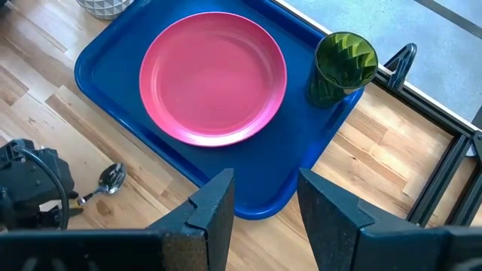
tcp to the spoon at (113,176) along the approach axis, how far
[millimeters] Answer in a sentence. Moving straight along its axis, the tool tip reaches the level of the spoon at (113,176) after 262 mm.
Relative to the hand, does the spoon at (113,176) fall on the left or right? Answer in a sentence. Relative to the end effector, the spoon at (113,176) falls on the left.
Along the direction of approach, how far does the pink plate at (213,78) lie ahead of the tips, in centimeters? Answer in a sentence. Projected onto the approach axis, the distance from the fingertips to the pink plate at (213,78) comes to 36.0 cm.
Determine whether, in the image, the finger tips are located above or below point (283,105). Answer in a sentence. The finger tips appear below point (283,105) in the image.
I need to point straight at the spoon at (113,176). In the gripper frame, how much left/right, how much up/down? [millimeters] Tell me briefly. The gripper should go 233 mm left and 151 mm down.
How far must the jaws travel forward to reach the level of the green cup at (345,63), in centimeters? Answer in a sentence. Depth-wise, along the approach, the green cup at (345,63) lies in front of the fingers by 31.7 cm.
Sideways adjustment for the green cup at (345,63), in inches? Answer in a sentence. Measured sideways from the fingers, the position of the green cup at (345,63) is 5.9 in right.
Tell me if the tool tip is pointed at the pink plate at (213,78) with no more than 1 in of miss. no
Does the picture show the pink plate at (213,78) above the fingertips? Yes.
